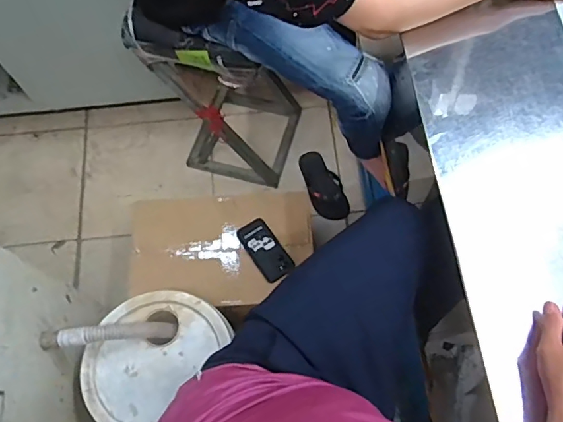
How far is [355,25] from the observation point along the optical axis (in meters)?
0.759

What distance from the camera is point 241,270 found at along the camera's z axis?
1.179 m

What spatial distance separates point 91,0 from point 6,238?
2.311 feet

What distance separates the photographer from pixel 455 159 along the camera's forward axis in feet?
2.209

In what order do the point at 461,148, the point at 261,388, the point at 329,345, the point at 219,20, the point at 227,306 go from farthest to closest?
1. the point at 227,306
2. the point at 219,20
3. the point at 461,148
4. the point at 329,345
5. the point at 261,388

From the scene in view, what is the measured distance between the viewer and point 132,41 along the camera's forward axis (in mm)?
1055

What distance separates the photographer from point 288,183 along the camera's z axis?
4.933 feet

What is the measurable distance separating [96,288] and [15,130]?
61.9 cm

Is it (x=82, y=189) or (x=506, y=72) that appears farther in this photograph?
(x=82, y=189)

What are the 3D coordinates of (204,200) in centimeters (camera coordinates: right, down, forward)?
(-19.1, -2.6, 124.5)

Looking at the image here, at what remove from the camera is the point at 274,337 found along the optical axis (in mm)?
577

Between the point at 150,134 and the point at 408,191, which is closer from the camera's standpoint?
the point at 408,191

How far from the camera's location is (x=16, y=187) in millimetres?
1538

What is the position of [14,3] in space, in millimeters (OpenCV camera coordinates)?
(-650, -506, 1278)

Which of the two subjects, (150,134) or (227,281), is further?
(150,134)

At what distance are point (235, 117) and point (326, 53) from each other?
2.497 ft

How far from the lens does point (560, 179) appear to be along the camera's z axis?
0.661 metres

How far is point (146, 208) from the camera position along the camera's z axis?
4.091 ft

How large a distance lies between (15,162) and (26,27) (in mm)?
439

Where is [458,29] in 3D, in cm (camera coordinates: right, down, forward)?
(28.8, -29.5, 77.4)

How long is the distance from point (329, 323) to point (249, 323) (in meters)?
0.105

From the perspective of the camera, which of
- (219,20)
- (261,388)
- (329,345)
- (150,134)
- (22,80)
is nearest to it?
(261,388)

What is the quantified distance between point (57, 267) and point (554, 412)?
4.362 ft
